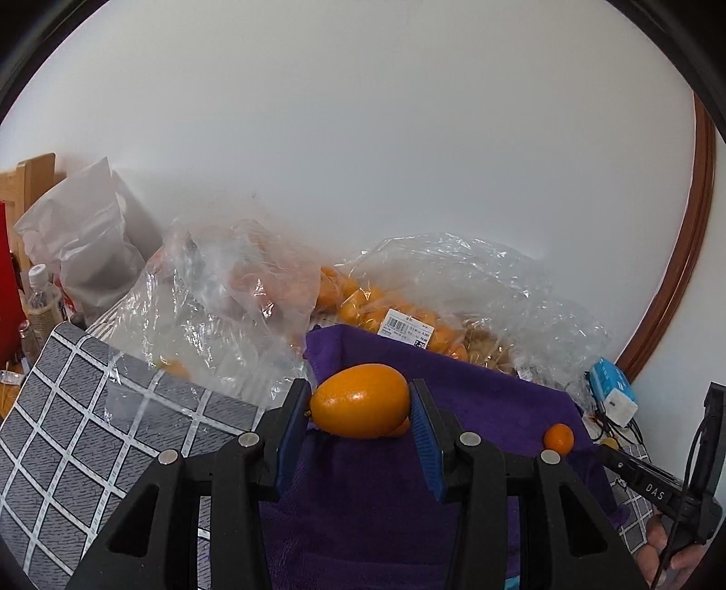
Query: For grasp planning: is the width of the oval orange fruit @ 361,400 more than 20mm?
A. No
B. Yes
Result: B
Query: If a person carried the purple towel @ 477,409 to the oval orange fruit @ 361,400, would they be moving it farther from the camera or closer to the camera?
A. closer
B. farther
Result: A
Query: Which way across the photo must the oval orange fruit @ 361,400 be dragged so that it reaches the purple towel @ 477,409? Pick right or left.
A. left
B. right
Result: B
